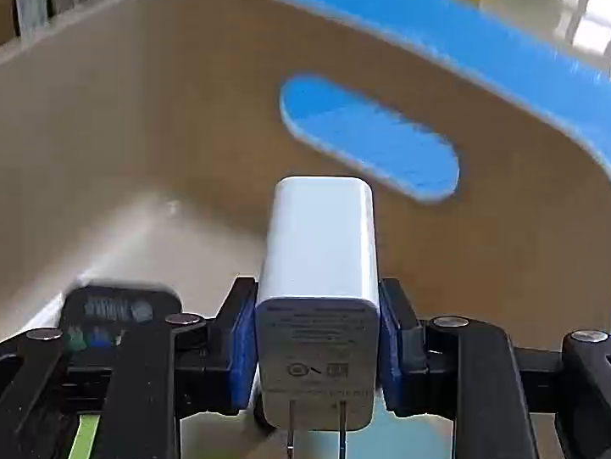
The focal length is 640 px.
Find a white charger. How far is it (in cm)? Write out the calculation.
Position in the image: (319, 321)
Edges: (255, 319), (379, 319)
Size in pixels = 379 - 255 = 124 px
True size: about 2.2 cm
Depth = focal length * true size / size in pixels = 640 * 2.2 / 124 = 11.4 cm
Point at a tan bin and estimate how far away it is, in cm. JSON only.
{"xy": [125, 144], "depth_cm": 27.5}
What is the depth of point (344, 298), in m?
0.107
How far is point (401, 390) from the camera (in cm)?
9.1
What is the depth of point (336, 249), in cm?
12.2
